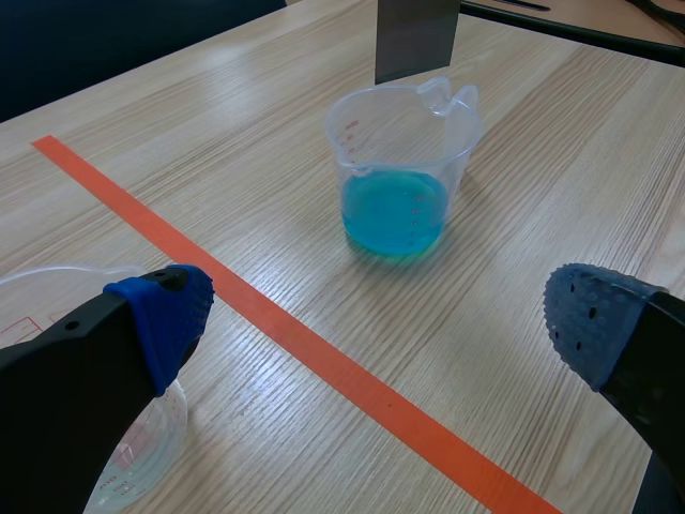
how far apart the spot at column 469, row 382 and the spot at column 391, row 336
(in mm)
=> 51 mm
please estimate depth for the spot at column 391, row 336
(in mm)
=> 252 mm
Estimate how far from the lens the spot at column 29, row 397 is. (in mm)
=> 66 mm
closer to camera: the spot at column 469, row 382 or the spot at column 653, row 27?
=> the spot at column 469, row 382
